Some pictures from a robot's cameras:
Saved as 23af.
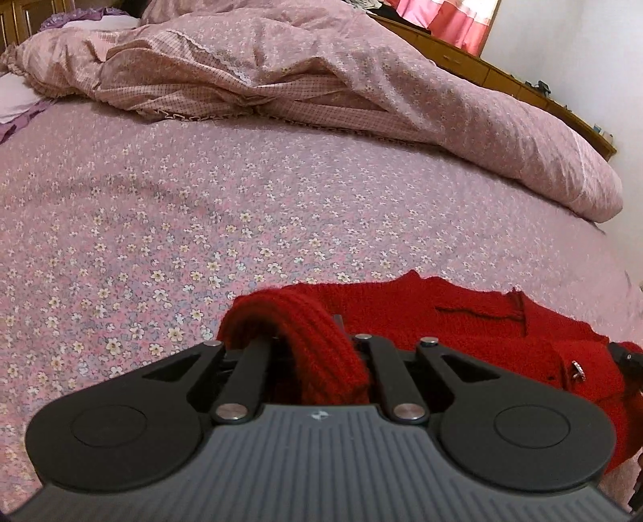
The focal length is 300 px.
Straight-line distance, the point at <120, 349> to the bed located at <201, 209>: 157 millimeters.
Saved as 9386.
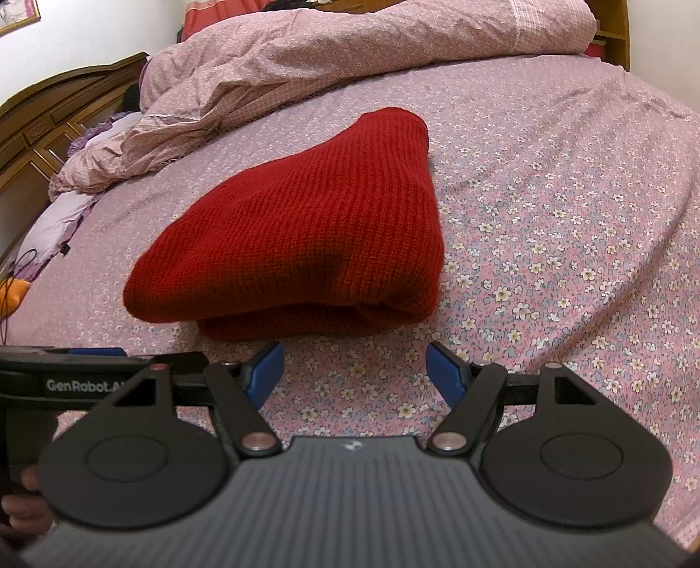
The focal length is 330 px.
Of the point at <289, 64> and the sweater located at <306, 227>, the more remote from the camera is the point at <289, 64>.
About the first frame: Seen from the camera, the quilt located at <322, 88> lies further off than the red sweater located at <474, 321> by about 175 millimeters.
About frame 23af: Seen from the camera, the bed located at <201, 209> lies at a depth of 272 millimeters.
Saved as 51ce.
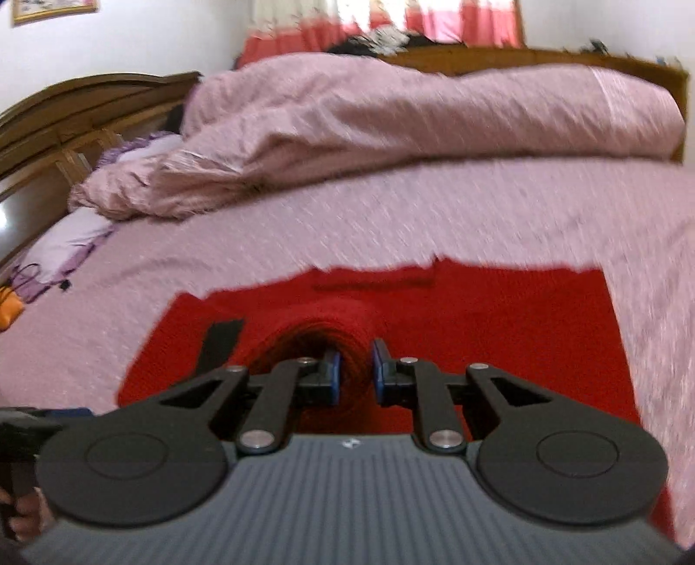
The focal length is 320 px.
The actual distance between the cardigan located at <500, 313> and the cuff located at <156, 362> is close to 298 millimeters.
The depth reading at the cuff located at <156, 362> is 246 millimeters.
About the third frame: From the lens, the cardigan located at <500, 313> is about 232 millimeters away.
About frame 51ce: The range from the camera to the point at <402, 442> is 56 millimeters.
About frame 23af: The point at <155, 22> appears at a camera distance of 649 millimeters.
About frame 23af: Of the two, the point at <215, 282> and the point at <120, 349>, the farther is the point at <215, 282>.
